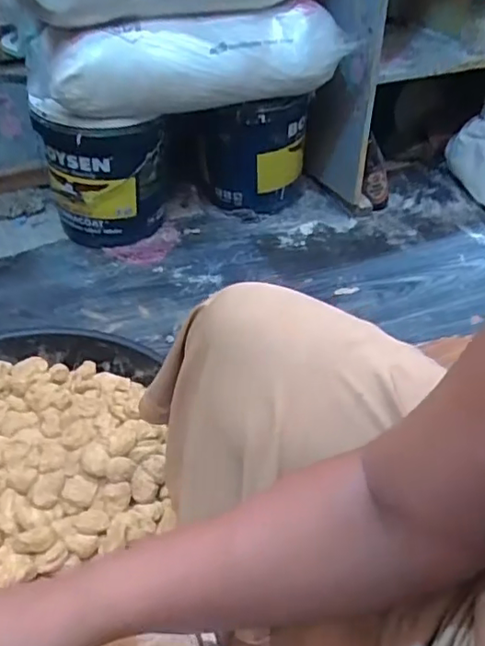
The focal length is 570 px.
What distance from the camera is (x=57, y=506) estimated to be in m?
0.727

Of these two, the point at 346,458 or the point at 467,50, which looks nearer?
the point at 346,458

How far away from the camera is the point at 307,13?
1054 millimetres

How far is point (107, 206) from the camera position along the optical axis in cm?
128.6

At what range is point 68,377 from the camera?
3.067 feet

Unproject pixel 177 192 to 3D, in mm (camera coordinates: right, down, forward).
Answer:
(-164, -326, 1428)

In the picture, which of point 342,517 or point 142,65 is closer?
point 342,517

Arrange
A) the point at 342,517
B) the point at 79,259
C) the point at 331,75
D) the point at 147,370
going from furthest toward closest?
the point at 79,259 > the point at 331,75 > the point at 147,370 > the point at 342,517

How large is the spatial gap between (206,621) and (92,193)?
3.461ft

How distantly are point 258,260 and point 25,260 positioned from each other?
55.5 centimetres

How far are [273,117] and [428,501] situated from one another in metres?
1.058

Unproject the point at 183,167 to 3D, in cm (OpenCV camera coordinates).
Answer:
(-14.0, -37.0, 135.8)

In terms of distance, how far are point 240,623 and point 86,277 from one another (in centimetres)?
102.7

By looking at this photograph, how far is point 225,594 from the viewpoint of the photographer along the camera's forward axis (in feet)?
1.185

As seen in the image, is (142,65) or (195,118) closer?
(142,65)

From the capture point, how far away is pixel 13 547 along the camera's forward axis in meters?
0.662

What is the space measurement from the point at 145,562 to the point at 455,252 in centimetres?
114.5

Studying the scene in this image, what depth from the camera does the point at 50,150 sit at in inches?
49.16

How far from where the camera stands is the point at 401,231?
55.04 inches

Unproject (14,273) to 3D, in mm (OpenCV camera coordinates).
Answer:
(-530, -115, 1318)

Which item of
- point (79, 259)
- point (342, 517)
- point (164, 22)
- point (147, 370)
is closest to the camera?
point (342, 517)

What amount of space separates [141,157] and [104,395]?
0.599 metres

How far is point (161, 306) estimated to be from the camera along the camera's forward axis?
48.09 inches
